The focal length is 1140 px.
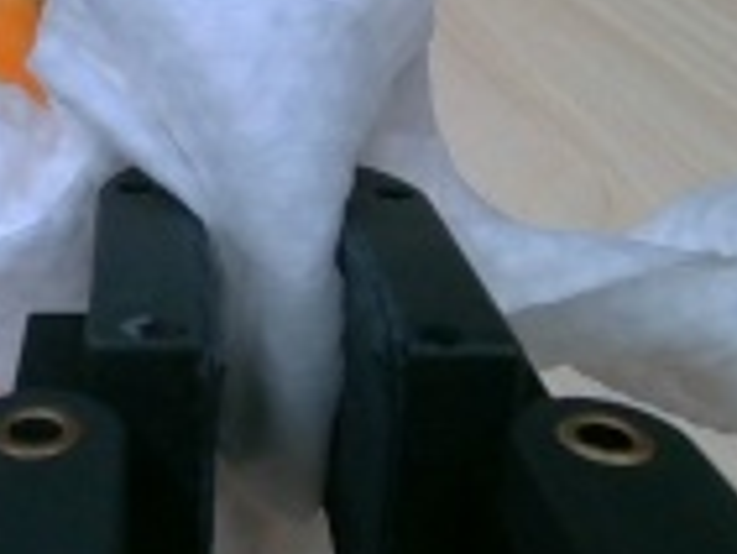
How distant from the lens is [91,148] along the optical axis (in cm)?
9.2

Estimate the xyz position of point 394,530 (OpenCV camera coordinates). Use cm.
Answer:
(0.1, 1.6, 7.6)

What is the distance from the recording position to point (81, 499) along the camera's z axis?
0.06 meters

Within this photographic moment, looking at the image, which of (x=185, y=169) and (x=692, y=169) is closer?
(x=185, y=169)

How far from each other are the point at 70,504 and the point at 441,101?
0.20 metres

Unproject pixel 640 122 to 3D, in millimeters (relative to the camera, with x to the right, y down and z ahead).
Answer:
(55, -33, 253)

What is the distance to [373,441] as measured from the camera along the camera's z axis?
0.258ft

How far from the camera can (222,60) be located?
8.6 cm

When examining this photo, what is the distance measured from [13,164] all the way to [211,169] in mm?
17

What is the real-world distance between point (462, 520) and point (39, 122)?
0.05 meters

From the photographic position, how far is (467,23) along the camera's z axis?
0.873ft

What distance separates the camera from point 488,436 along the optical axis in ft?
0.25

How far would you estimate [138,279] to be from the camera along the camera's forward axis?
0.08 m

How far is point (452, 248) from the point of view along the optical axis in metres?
0.09

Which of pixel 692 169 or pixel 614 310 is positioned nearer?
pixel 614 310

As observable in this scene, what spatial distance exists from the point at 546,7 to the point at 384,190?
0.19 m

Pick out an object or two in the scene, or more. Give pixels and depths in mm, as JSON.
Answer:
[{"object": "crumpled white wipe", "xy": [211, 143], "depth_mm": 88}]
